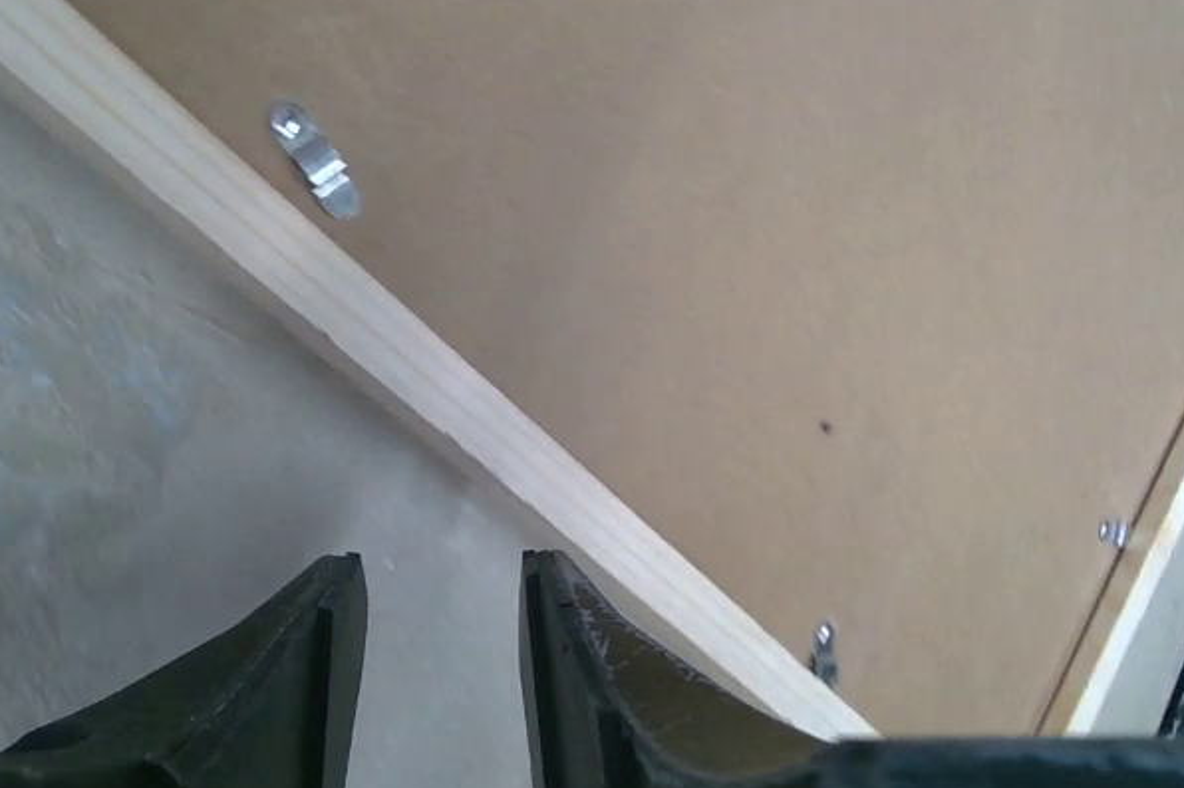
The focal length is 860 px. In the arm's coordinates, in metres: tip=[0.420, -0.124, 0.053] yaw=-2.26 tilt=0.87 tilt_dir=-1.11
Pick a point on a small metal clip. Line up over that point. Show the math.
Small metal clip: pixel (298, 135)
Where the gripper would land: (376, 535)
Gap right in the image ≈ -0.019 m
Gap up in the image ≈ 0.078 m
Image right, in the arm's axes = (cos(yaw), sin(yaw)) = (cos(-2.26), sin(-2.26)) = (-0.636, -0.772)
Image up, in the arm's axes = (-sin(yaw), cos(yaw)) = (0.772, -0.636)
Move = gap right × image right + gap up × image up = -0.019 × (-0.636, -0.772) + 0.078 × (0.772, -0.636) = (0.072, -0.035) m
New position = tip + move = (0.420, -0.124) + (0.072, -0.035) = (0.492, -0.159) m
Distance to move = √(0.072² + (-0.035)²) = 0.080 m
Already lined up (within 0.02 m)? 0.080 ≥ 0.02, so no
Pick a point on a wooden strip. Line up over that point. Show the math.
Wooden strip: pixel (4, 22)
Where the gripper would land: (376, 535)
Gap right in the image ≈ -0.066 m
Gap up in the image ≈ 0.085 m
Image right, in the arm's axes = (cos(yaw), sin(yaw)) = (cos(-2.26), sin(-2.26)) = (-0.636, -0.772)
Image up, in the arm's axes = (-sin(yaw), cos(yaw)) = (0.772, -0.636)
Move = gap right × image right + gap up × image up = -0.066 × (-0.636, -0.772) + 0.085 × (0.772, -0.636) = (0.108, -0.003) m
New position = tip + move = (0.420, -0.124) + (0.108, -0.003) = (0.528, -0.127) m
Distance to move = √(0.108² + (-0.003)²) = 0.108 m
Already lined up (within 0.02 m)? 0.108 ≥ 0.02, so no
